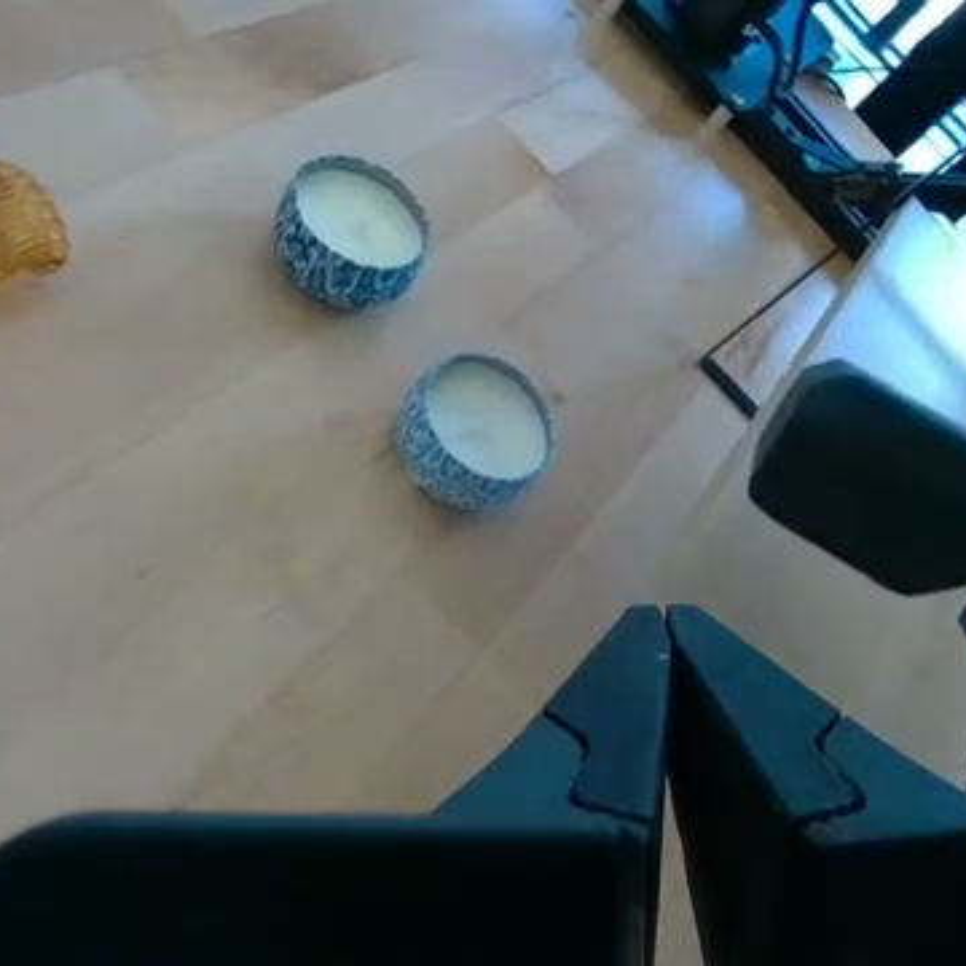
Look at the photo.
the candle stick holder at (350, 216) width, estimated: 63 mm.
